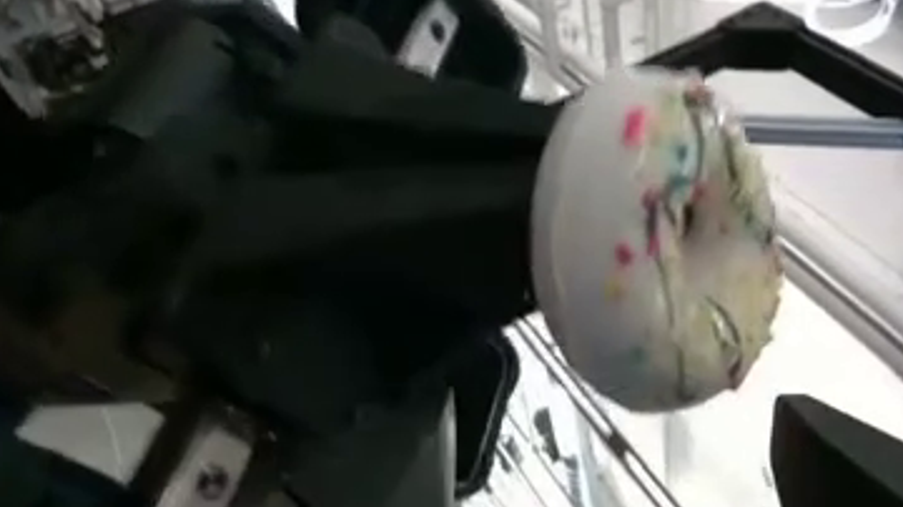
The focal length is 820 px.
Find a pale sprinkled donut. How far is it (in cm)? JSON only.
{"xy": [658, 272], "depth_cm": 11.3}
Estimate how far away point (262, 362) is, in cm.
14.9
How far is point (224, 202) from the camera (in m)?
0.146
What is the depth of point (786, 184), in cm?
282.0
